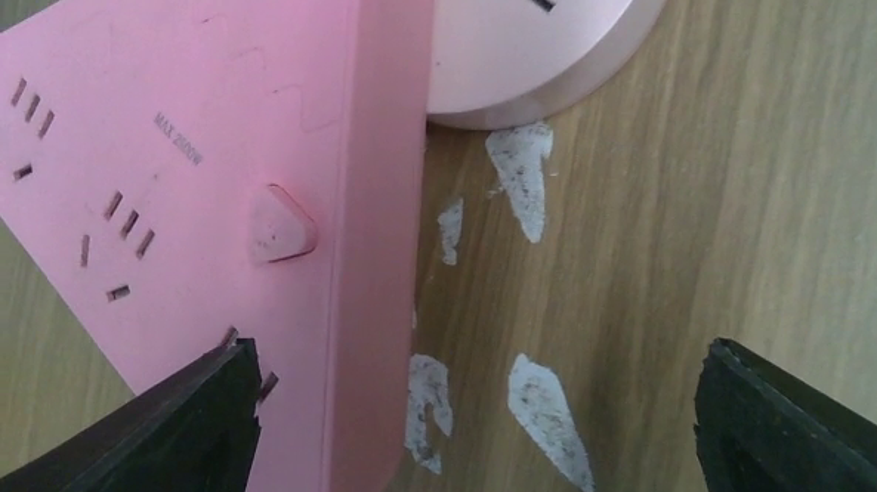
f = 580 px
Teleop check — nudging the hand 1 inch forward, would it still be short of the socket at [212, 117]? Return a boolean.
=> True
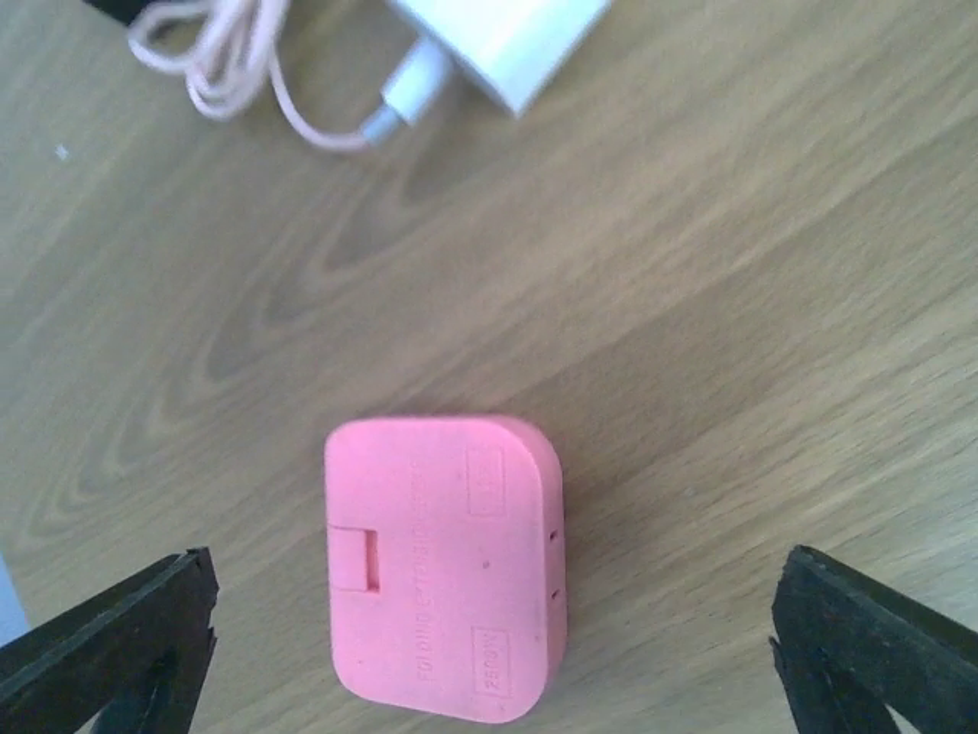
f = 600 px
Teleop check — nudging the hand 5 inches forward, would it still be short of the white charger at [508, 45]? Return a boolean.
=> False
